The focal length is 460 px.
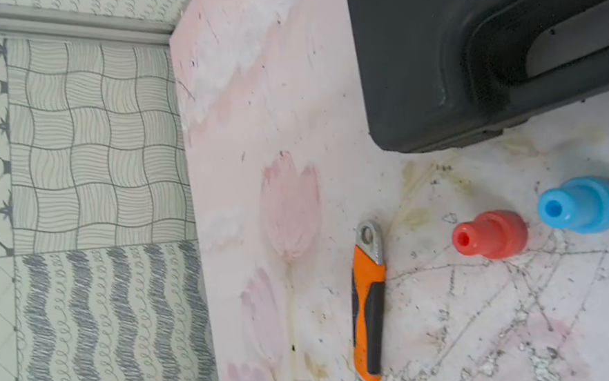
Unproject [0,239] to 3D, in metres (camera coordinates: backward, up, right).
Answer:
(-0.562, -0.061, -0.408)

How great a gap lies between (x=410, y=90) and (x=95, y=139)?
55.8cm

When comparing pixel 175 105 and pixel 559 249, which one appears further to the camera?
pixel 175 105

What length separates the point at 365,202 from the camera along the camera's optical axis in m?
0.39

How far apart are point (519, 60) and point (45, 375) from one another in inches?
23.80

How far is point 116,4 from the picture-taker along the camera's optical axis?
68.0 cm

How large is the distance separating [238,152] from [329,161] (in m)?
0.17

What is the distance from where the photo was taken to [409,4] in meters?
0.27

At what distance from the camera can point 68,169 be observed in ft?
2.10

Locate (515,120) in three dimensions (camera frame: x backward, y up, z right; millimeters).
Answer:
(-257, 34, 104)

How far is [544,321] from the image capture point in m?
0.29

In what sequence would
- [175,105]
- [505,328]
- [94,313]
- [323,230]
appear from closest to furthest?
[505,328], [323,230], [94,313], [175,105]

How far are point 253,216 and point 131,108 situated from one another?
1.070 ft

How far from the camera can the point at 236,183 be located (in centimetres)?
57.2

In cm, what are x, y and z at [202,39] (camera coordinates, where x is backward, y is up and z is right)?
(-63.1, 19.8, -14.5)

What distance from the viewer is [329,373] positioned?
442 millimetres

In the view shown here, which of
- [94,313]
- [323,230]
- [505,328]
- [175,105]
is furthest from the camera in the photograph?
[175,105]

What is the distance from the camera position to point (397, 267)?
1.216 ft

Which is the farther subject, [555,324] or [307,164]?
[307,164]

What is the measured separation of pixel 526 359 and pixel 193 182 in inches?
19.69

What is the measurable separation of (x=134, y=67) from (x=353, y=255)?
0.53 m

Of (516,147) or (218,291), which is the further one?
(218,291)

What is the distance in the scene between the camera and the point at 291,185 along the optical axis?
476 millimetres
